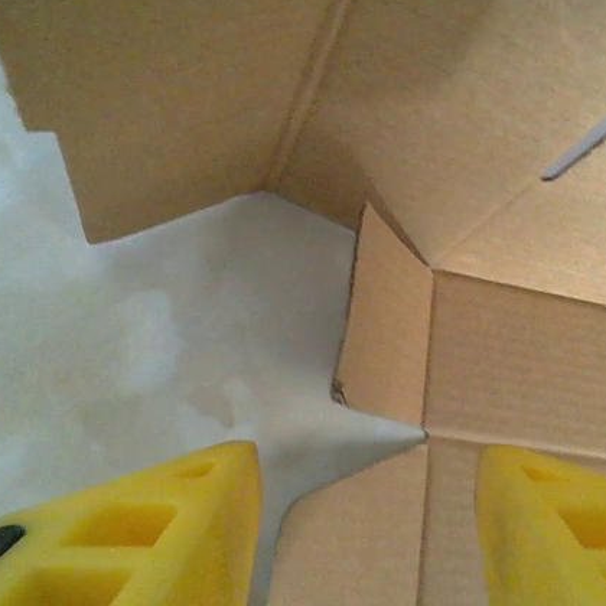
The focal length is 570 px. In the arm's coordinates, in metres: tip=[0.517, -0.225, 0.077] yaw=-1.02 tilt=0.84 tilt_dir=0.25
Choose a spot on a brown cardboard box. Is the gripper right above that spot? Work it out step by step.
Brown cardboard box: pixel (407, 64)
Where the gripper would land: (298, 468)
Gap right in the picture ≈ 0.002 m
Gap up in the picture ≈ 0.070 m
Picture right, in the arm's axes = (cos(yaw), sin(yaw)) = (cos(-1.02), sin(-1.02)) = (0.523, -0.852)
Picture up, in the arm's axes = (-sin(yaw), cos(yaw)) = (0.852, 0.523)
Move = gap right * picture right + gap up * picture up = 0.002 * (0.523, -0.852) + 0.070 * (0.852, 0.523) = (0.061, 0.035) m
New position = tip + move = (0.517, -0.225) + (0.061, 0.035) = (0.578, -0.190) m
Length of the move = sqrt(0.061^2 + 0.035^2) = 0.070 m
Lined up (within 0.02 m)? 0.070 >= 0.02, so no
